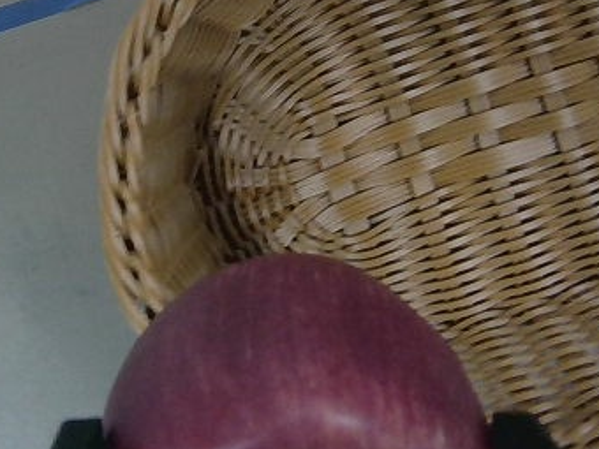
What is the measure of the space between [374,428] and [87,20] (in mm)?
255

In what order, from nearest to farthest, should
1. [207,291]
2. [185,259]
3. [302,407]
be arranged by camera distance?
1. [302,407]
2. [207,291]
3. [185,259]

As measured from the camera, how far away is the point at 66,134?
0.344m

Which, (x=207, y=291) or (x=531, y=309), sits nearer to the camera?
(x=207, y=291)

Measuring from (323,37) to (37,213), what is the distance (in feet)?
0.469

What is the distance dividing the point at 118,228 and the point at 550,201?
17.9 cm

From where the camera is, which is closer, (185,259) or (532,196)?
(185,259)

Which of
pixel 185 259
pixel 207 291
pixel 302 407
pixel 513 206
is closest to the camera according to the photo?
pixel 302 407

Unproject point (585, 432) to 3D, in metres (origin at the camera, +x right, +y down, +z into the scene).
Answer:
(0.105, 0.076, 0.319)

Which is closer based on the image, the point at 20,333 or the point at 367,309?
the point at 367,309

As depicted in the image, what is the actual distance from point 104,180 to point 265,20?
95mm

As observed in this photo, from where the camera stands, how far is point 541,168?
0.347m

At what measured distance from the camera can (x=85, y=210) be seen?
0.350m

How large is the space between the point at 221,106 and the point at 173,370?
0.643 ft

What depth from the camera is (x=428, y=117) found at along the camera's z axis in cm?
34.0

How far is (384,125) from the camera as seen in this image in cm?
33.8

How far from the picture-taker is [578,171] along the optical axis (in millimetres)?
349

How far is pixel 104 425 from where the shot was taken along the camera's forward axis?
0.152m

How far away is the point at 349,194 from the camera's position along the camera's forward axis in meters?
0.340

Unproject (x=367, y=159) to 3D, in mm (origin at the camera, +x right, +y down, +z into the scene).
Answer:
(28, -27, 339)

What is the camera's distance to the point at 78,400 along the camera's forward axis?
36.3 cm

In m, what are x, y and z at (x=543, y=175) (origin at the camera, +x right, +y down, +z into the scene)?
(0.101, -0.021, 0.348)

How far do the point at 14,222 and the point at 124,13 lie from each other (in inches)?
4.01
